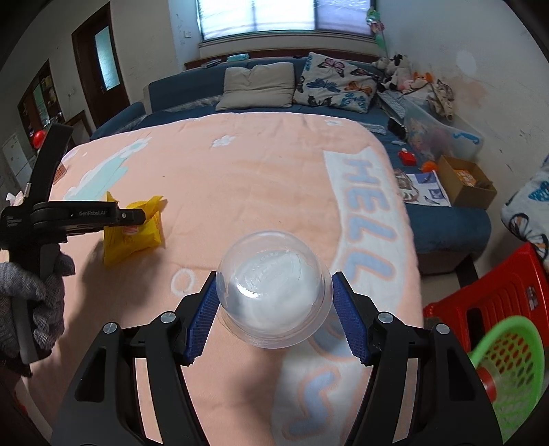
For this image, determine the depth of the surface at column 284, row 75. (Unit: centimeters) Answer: 137.4 cm
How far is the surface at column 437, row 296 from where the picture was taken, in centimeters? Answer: 71.7 cm
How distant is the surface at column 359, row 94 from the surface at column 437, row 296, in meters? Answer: 1.409 m
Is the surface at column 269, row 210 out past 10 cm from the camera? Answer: Yes
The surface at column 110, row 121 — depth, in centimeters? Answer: 127.7 cm
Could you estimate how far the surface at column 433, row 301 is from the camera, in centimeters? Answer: 70.8 cm
